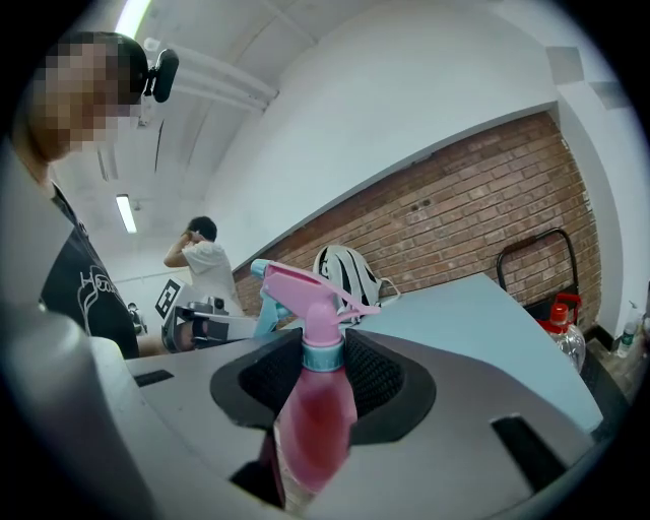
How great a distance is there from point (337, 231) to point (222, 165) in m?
2.13

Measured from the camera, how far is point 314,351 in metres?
0.10

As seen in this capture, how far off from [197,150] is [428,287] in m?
2.99

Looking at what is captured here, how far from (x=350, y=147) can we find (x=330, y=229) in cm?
55.3

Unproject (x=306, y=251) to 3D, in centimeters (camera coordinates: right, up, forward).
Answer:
(-15.9, 5.0, 127.0)

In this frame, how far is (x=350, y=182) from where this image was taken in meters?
0.82

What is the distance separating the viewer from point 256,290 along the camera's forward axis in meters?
1.85

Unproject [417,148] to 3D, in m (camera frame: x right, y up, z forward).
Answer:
(0.452, 0.530, 0.589)

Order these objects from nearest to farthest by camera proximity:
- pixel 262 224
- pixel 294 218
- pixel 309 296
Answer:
pixel 309 296
pixel 294 218
pixel 262 224

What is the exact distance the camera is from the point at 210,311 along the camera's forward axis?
19.1 cm

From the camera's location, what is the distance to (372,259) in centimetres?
94.8

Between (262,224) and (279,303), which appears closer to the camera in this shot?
(279,303)

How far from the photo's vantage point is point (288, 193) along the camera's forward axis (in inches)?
43.67

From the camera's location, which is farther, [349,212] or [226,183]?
[226,183]

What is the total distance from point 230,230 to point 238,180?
0.65 meters

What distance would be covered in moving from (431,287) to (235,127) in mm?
2664

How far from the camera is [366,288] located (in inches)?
30.21

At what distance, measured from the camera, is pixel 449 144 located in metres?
0.58

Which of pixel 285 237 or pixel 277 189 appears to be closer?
pixel 277 189

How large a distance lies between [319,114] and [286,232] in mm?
929

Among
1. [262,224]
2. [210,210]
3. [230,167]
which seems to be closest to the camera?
[262,224]

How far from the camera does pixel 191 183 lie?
6.540 ft

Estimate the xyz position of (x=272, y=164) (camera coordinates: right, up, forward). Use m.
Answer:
(-0.460, 0.817, 1.184)
